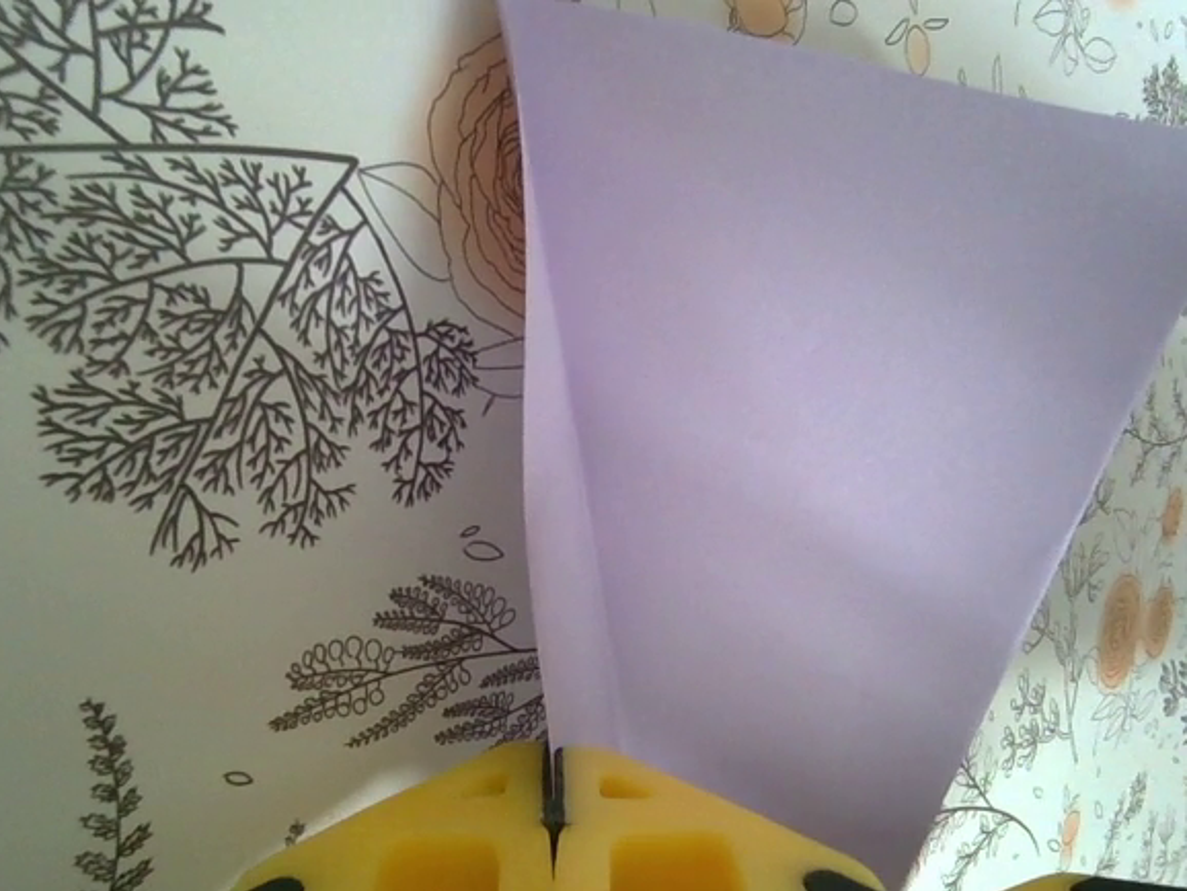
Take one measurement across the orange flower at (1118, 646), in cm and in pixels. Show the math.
Real span ~ 4.0 cm
Edges: (1114, 689), (1126, 573)
Span in the image = sqrt((1126 - 1114)**2 + (689 - 573)**2) = 117 px
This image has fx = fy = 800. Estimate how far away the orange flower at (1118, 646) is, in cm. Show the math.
Depth = focal length * real span / span in the image = 800 * 4.0 / 117 = 27.4 cm
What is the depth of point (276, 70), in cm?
8.4
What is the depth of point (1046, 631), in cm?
22.4
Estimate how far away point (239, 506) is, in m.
0.086
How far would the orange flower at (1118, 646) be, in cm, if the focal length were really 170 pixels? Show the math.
Depth = focal length * real span / span in the image = 170 * 4.0 / 117 = 5.8 cm
